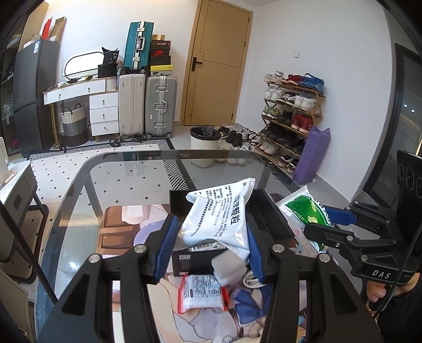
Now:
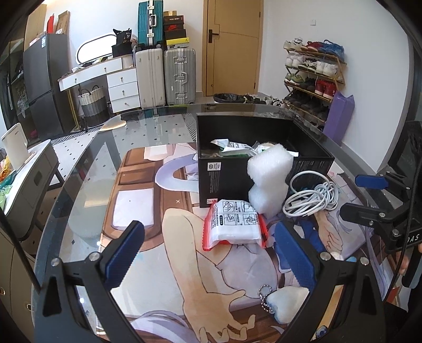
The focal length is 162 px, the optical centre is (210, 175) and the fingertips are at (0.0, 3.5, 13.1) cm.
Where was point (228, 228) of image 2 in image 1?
[196, 300]
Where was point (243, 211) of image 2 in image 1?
[209, 285]
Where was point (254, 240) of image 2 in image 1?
[217, 307]
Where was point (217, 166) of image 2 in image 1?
[187, 257]
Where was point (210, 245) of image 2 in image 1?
[183, 310]
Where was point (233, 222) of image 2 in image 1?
[201, 294]
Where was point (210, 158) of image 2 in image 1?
[181, 252]
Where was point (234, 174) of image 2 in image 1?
[202, 259]
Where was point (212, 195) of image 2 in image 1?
[184, 270]
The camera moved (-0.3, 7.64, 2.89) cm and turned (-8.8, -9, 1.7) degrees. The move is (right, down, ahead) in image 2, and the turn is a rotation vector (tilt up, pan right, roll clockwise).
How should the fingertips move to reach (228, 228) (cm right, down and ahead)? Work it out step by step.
In image 1: (196, 300)
Lens distortion: too large to triangulate
Estimated depth ~ 14.9 cm
Right of the camera ~ 1.7 cm
Down from the camera ~ 5.1 cm
Offset = (right, down, depth) - fingertips = (1.7, 5.1, 14.9) - (0.0, 3.5, 13.1) = (1.7, 1.6, 1.8) cm
If I closed now, would that point be between the fingertips? no
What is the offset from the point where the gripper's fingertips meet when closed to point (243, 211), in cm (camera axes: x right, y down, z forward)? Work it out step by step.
In image 1: (209, 285)
Lens distortion: too large to triangulate
Estimated depth ~ 16.7 cm
Right of the camera = (x - centre x) * depth / focal length = (243 - 210) * 16.7 / 162 = 3.4 cm
Down from the camera = (y - centre y) * depth / focal length = (211 - 175) * 16.7 / 162 = 3.7 cm
Offset = (right, down, depth) - fingertips = (3.4, 3.7, 16.7) - (0.0, 3.5, 13.1) = (3.4, 0.2, 3.6) cm
If I closed now, would that point be between the fingertips? no
